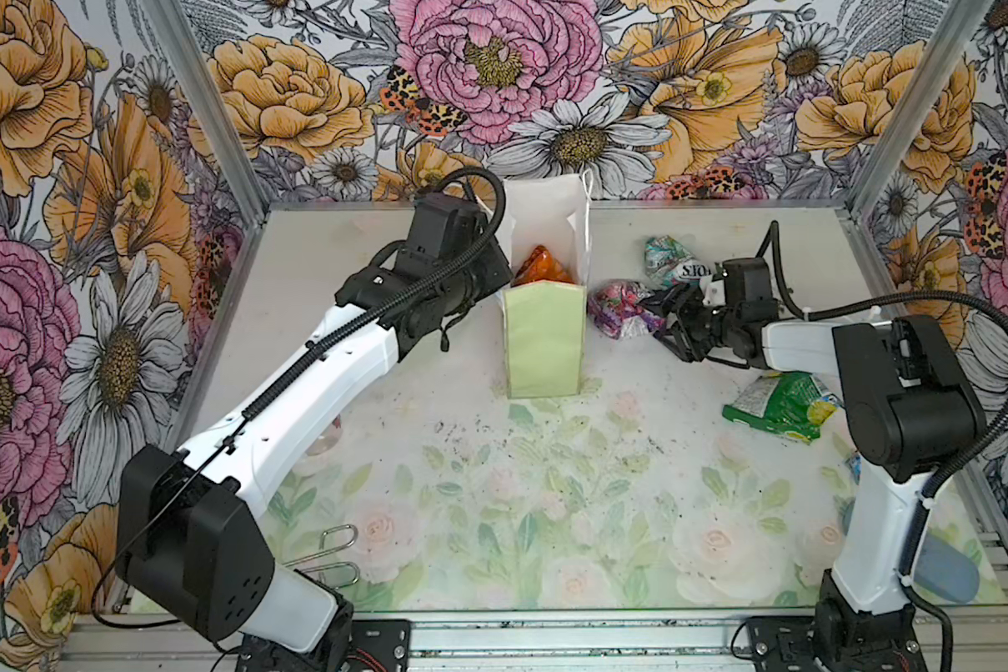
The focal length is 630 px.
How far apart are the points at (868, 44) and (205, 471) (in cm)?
108.4
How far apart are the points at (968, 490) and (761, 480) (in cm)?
29.7
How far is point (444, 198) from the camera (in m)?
0.643
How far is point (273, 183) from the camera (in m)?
1.245
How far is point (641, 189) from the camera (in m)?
1.268
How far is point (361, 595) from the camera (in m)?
0.799
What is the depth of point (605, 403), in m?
0.975
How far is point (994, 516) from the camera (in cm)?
90.8
